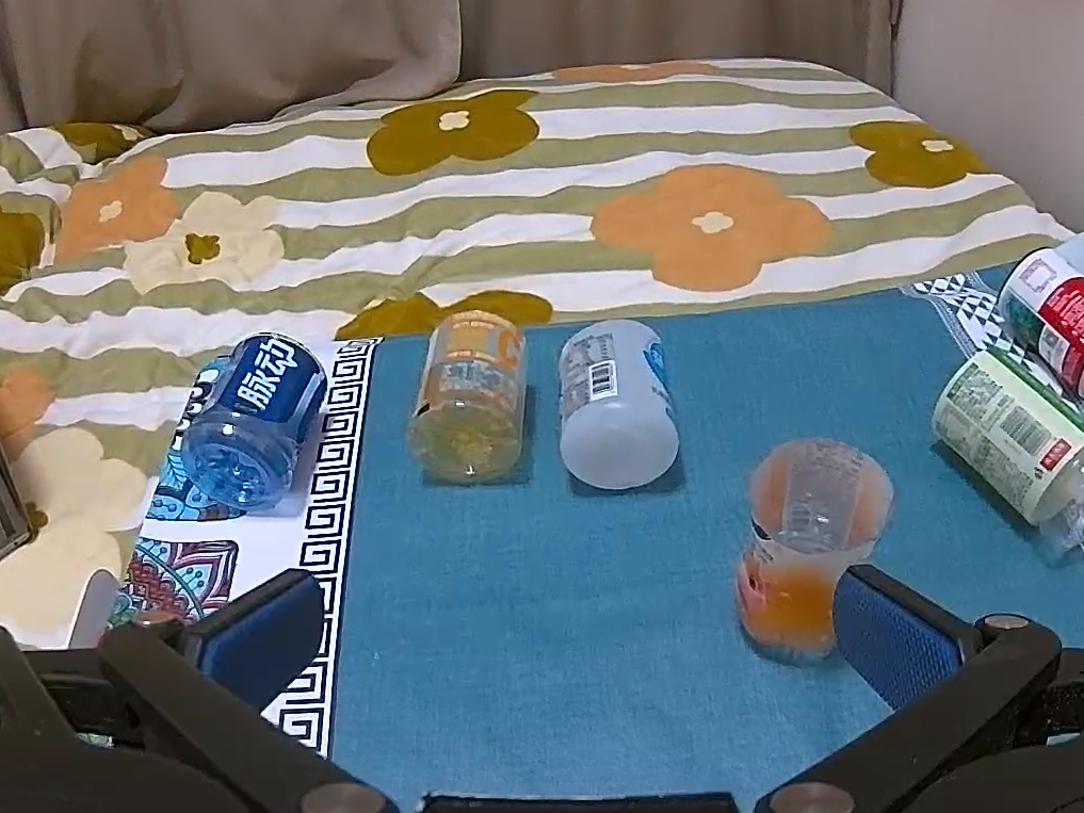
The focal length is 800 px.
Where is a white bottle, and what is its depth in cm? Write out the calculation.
Pixel: (614, 393)
Opposite edges: (617, 320), (619, 489)
Apparent size = √((619 − 617)² + (489 − 320)²) = 169 px
Actual size ≈ 8.9 cm
Distance from the camera = focal length × actual size / apparent size = 800 × 8.9 / 169 = 42.1 cm
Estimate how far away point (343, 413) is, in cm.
47.1
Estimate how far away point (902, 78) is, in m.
1.43
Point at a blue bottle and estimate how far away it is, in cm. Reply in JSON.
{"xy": [241, 446], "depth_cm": 38.2}
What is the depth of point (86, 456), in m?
0.72
